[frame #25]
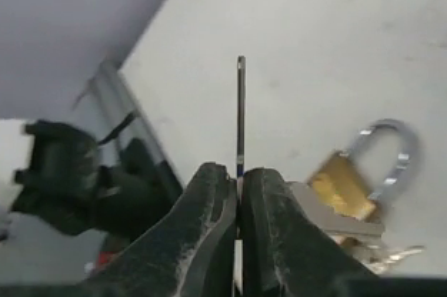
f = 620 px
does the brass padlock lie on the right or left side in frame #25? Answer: right
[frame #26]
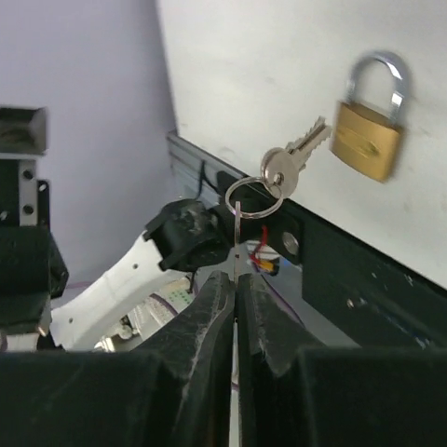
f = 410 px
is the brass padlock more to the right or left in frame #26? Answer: right
